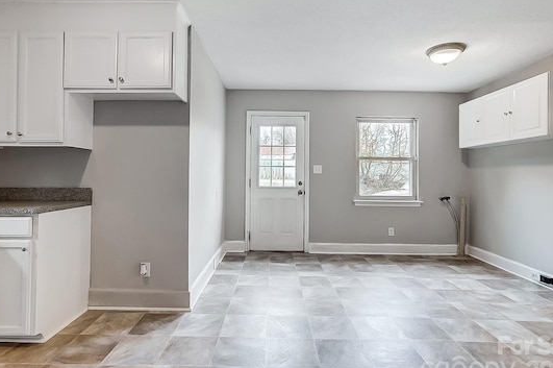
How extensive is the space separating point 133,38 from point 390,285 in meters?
3.21

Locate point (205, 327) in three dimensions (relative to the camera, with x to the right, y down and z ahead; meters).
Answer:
(-0.51, 1.02, 2.53)

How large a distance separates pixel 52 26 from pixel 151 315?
2295mm

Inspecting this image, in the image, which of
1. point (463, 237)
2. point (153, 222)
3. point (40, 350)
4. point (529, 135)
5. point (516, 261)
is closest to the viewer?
point (40, 350)

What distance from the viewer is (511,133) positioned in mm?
3684

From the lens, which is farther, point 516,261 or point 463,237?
point 463,237

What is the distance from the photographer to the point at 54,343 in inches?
89.7

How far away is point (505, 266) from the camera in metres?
4.30

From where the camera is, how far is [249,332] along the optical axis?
247 cm

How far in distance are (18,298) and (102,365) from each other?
2.40 feet

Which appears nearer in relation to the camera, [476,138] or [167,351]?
[167,351]

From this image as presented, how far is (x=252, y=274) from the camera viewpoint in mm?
3916

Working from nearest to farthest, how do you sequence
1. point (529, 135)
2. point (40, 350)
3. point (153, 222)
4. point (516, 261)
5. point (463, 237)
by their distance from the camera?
point (40, 350), point (153, 222), point (529, 135), point (516, 261), point (463, 237)

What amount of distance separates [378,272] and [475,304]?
1.13 meters

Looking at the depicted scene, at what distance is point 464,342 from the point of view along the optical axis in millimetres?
2367

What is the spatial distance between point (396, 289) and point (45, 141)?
3.28 metres

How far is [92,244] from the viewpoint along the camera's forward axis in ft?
9.33

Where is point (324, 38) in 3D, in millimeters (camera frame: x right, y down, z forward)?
(433, -1320, 3169)

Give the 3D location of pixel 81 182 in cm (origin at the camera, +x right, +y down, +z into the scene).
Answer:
(-157, -1, 283)

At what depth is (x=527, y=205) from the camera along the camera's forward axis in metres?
3.97

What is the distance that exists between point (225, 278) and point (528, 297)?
2.89 m

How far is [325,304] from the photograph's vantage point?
3014 mm

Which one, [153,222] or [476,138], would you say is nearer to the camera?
[153,222]
